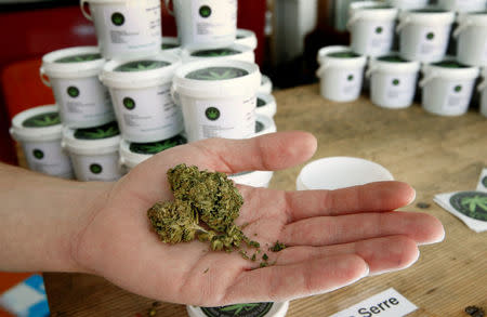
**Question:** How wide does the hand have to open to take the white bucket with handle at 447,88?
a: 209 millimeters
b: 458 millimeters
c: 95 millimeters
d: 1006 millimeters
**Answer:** c

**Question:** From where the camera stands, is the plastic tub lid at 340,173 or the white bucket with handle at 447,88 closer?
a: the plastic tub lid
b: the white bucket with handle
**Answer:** a

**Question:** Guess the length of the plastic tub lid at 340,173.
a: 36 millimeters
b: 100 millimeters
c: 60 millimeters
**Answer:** b

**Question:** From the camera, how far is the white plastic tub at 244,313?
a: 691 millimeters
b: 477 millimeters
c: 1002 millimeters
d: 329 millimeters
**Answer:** b

